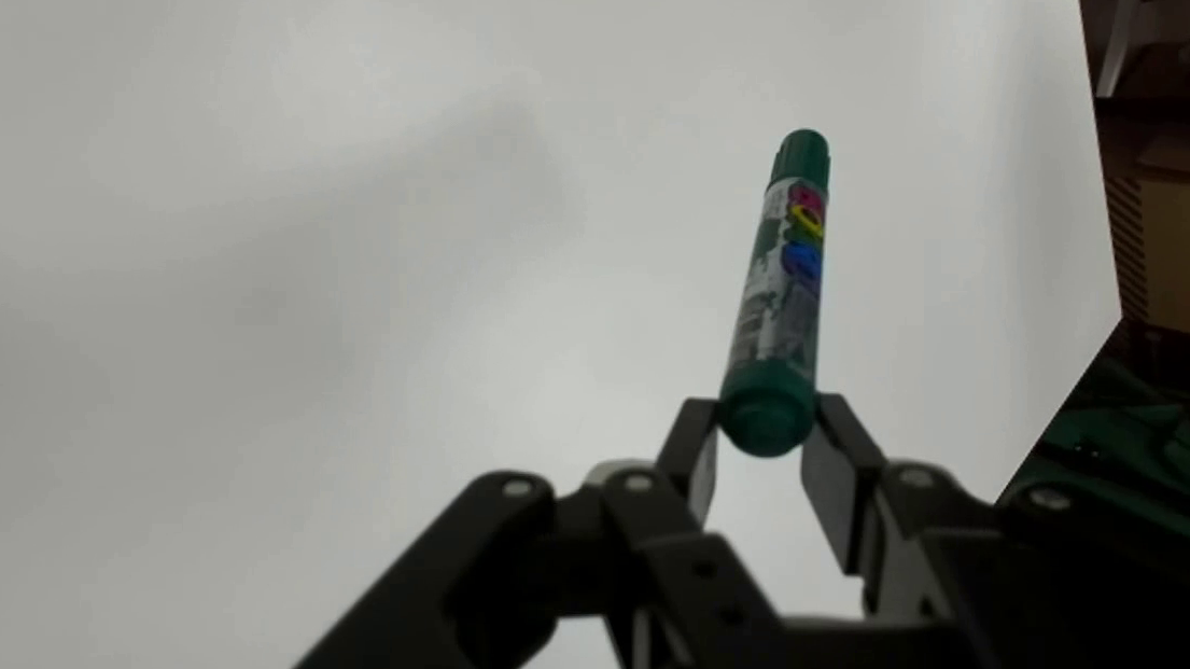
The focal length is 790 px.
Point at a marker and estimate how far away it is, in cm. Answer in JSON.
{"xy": [769, 379], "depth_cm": 15.2}
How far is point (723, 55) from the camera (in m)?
0.34
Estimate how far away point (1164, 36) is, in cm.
180.2
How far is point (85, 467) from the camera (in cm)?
23.9
